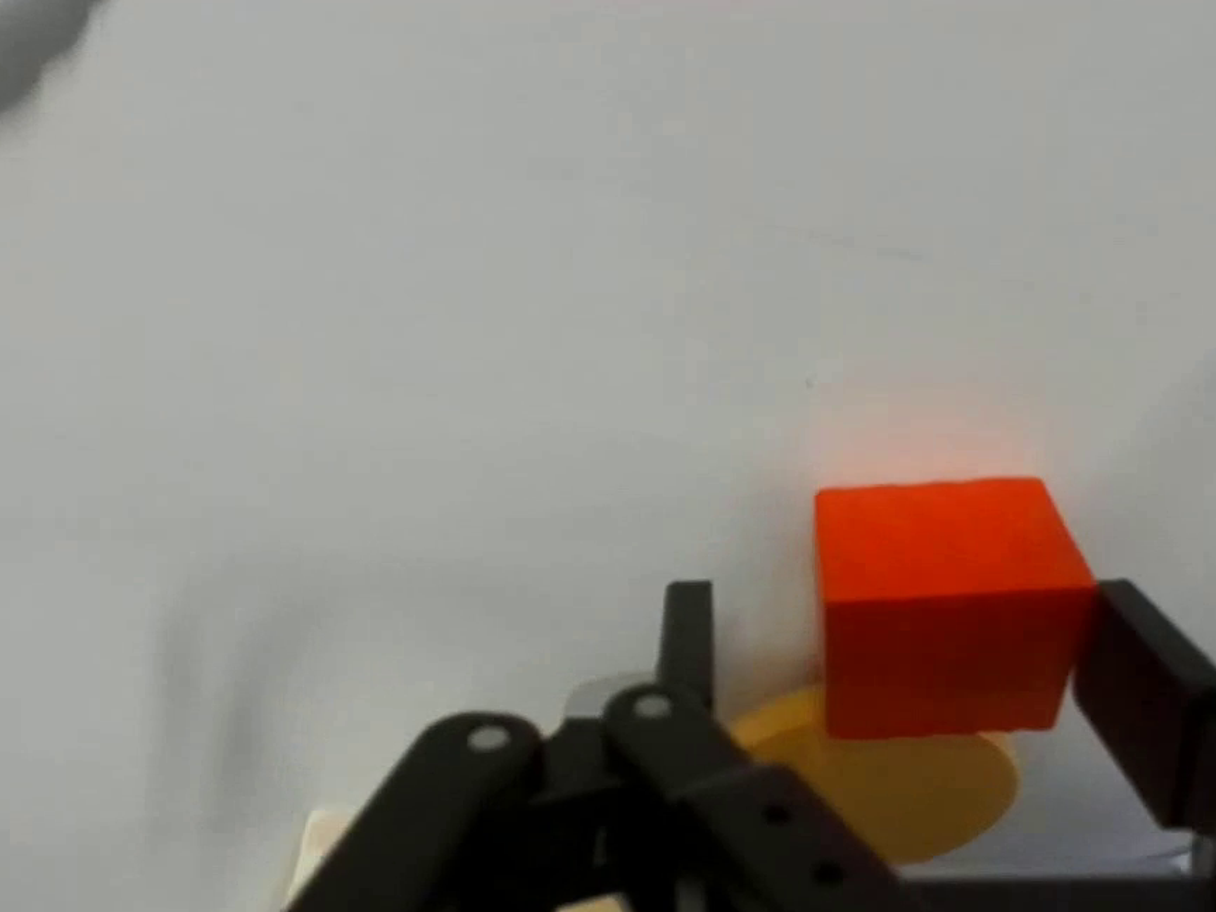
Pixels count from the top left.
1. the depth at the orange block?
It's about 0.155 m away.
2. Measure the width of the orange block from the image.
0.041 m wide.
